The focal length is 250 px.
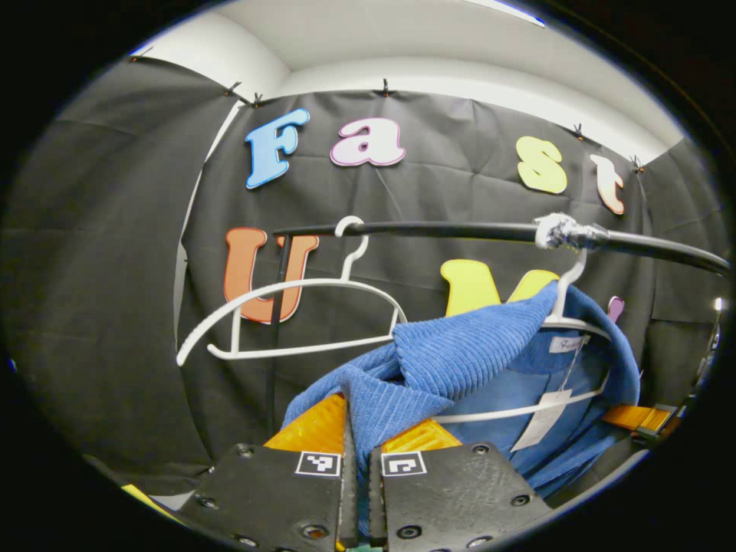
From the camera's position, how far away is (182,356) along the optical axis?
5.80 inches

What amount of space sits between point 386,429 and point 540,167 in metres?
0.783

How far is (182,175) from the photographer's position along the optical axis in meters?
0.517

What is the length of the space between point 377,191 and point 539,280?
47.6 centimetres

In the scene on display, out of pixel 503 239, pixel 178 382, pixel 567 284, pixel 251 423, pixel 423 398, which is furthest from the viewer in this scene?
pixel 251 423

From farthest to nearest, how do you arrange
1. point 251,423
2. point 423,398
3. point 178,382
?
point 251,423 → point 178,382 → point 423,398

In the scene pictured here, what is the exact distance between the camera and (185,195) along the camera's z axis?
1.794 ft

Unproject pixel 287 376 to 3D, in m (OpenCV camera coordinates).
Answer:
(-0.216, 0.305, 0.579)

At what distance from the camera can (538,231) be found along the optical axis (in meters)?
0.141

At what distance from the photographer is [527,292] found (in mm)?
501

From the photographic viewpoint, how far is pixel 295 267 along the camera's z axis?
1.941 ft

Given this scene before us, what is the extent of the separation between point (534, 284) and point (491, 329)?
0.517 m

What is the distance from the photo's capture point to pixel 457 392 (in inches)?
3.90

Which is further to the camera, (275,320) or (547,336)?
(275,320)

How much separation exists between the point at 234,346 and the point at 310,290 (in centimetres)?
39.7

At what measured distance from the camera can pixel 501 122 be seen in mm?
534

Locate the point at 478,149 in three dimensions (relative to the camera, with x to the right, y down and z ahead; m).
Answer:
(0.305, -0.402, 0.546)

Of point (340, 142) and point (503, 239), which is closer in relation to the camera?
point (503, 239)

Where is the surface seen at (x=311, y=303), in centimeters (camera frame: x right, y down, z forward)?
(-13.8, 7.8, 58.5)

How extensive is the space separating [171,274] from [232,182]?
14.19 inches

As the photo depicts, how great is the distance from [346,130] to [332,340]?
0.655 meters

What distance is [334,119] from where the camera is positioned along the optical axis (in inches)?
23.61

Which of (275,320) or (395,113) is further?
(395,113)
